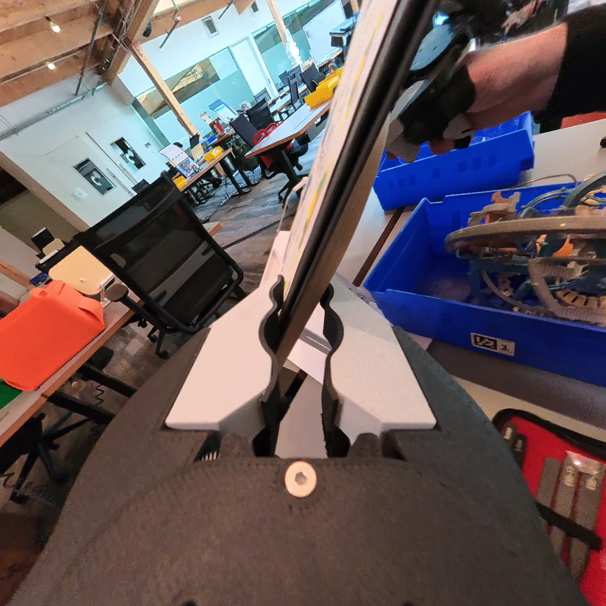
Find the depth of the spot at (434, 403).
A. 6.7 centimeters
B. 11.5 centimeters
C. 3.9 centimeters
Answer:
A.
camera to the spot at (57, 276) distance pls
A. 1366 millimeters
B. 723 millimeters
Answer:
A.
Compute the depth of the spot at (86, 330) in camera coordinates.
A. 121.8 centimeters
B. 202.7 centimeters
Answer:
A.
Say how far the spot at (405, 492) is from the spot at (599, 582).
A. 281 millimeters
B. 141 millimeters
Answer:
A.
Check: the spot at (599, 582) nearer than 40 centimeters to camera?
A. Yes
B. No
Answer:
A.
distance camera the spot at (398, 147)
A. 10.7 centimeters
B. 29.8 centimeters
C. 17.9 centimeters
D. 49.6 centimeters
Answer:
B.
